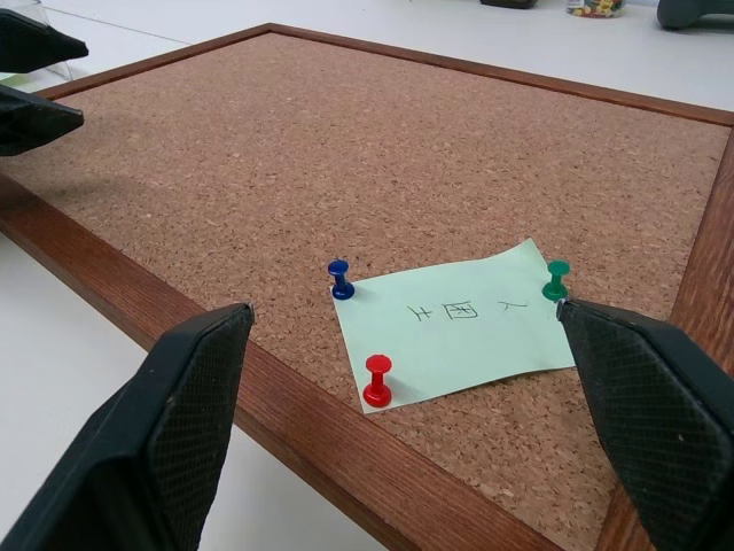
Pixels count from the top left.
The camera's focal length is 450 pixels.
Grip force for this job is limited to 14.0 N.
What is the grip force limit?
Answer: The grip force limit is 14.0 N.
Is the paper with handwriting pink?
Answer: Green
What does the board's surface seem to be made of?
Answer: Cork, by the look of it
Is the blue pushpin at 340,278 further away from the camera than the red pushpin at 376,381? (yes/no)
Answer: yes
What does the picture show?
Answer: A pale green note with handwritten marks is on a wood-framed cork board with blue, red and green pushpins, with dark gripper fingers in the foreground.
